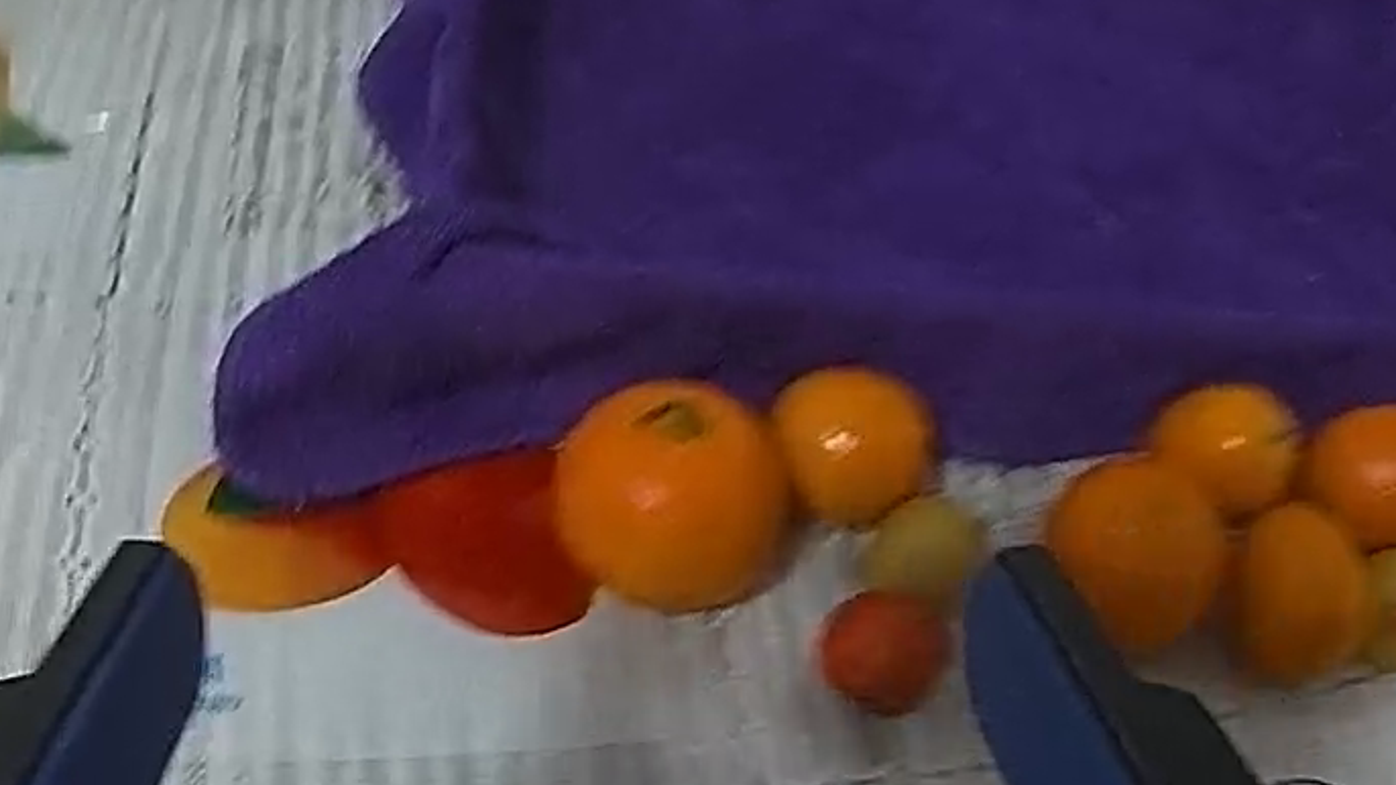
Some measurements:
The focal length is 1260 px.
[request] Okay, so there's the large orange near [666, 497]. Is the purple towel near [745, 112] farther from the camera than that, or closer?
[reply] Farther.
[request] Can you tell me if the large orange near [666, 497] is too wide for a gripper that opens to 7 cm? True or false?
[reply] False.
